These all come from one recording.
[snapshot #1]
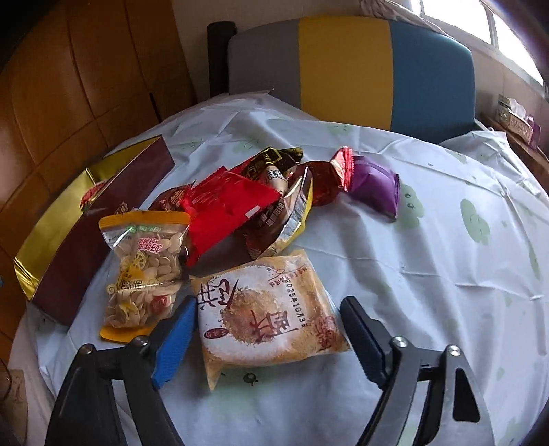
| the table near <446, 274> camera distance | 114 mm |
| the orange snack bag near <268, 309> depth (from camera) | 102 mm |
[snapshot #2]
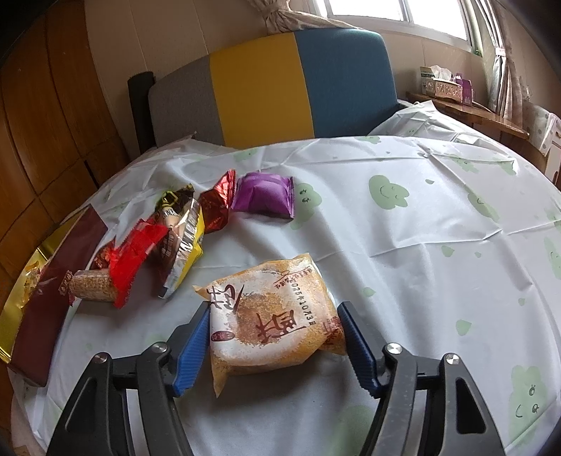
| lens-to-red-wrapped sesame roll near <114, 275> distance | 127 mm |
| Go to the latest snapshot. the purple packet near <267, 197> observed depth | 200 mm |
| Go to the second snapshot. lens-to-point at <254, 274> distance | 117 mm |
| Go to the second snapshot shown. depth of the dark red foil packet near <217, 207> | 181 mm |
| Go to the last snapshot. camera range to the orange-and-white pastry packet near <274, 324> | 93 mm |
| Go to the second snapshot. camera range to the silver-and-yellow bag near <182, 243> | 150 mm |
